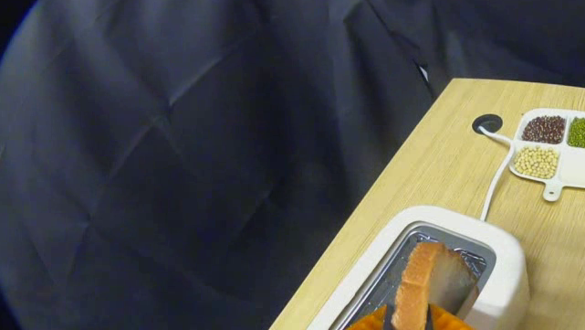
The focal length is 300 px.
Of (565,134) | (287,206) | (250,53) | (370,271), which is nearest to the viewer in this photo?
(370,271)

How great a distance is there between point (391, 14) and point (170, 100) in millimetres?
644

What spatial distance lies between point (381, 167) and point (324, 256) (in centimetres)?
53.1

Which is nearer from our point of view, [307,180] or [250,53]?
[250,53]

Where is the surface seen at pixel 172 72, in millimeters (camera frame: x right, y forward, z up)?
(-322, 679, 256)

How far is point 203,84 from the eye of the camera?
0.713 metres

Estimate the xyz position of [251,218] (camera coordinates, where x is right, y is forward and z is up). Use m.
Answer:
(-0.122, 0.833, -0.166)

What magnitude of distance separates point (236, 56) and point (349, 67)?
0.322m

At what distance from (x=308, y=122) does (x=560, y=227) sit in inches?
28.61

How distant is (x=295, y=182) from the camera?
2.914ft

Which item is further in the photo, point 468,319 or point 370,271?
point 370,271

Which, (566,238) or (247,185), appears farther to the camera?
(247,185)

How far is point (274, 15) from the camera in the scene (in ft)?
2.458

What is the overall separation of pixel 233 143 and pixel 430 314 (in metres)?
0.716

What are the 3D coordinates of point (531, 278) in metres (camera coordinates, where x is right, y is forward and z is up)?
(0.253, 0.229, -0.147)

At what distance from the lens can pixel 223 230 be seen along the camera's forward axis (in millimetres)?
796

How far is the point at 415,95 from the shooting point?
87.1cm

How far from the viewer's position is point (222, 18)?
0.684 metres

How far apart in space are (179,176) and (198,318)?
1.521 ft

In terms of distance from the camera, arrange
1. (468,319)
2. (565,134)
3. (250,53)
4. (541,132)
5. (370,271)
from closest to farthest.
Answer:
(468,319) → (370,271) → (565,134) → (541,132) → (250,53)

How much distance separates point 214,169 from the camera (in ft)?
2.514

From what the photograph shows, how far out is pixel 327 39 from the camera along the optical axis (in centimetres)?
78.5

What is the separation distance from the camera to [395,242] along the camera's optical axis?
219 millimetres
